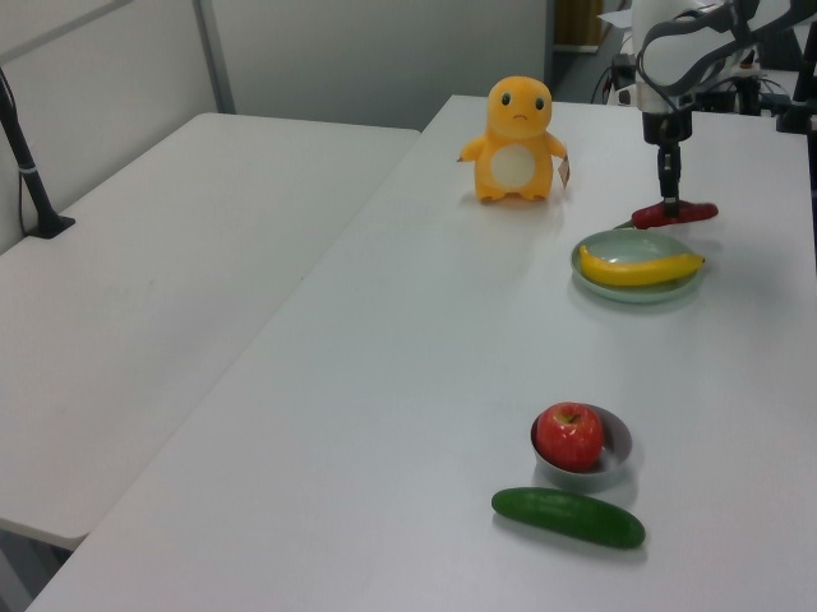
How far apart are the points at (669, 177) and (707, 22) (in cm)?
28.1
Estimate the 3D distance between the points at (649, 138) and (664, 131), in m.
0.030
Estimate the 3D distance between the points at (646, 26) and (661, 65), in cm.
12.7
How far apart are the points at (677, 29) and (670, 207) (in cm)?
32.8
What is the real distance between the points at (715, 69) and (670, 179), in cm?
20.5
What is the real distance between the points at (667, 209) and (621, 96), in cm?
20.2
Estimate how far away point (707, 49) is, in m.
1.021
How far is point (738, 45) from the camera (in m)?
0.995
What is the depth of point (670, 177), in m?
1.234
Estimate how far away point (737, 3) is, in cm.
97.6
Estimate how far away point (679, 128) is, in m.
1.221
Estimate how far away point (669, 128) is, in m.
1.221
